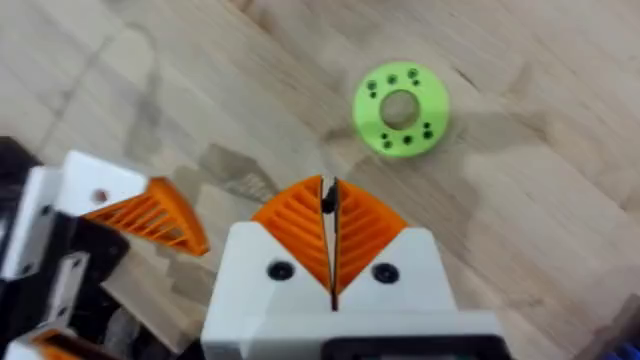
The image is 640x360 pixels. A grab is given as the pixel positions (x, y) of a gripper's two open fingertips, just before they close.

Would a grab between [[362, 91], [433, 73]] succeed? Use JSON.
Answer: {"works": false, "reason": "finger_hits_object"}

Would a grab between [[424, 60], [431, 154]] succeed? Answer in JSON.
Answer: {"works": true}

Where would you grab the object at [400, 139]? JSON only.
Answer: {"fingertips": [[398, 109], [437, 152]]}

